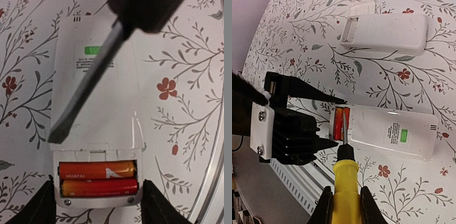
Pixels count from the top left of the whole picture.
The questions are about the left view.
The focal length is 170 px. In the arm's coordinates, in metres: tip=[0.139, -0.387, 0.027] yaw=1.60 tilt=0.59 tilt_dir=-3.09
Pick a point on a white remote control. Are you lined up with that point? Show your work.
White remote control: pixel (111, 105)
Spot straight below the gripper: (98, 188)
Offset right in the image ≈ 0.008 m
Offset up in the image ≈ 0.052 m
Image right, in the arm's axes = (cos(yaw), sin(yaw)) = (cos(1.60), sin(1.60)) = (-0.029, 1.000)
Image up, in the arm's axes = (-sin(yaw), cos(yaw)) = (-1.000, -0.029)
Move = offset right × image right + offset up × image up = 0.008 × (-0.029, 1.000) + 0.052 × (-1.000, -0.029) = (-0.052, 0.006) m
Goal = tip + move = (0.139, -0.387) + (-0.052, 0.006) = (0.087, -0.381) m
Length of the move = √((-0.052)² + 0.006²) = 0.052 m
Lined up (within 0.02 m)? 0.052 ≥ 0.02, so no
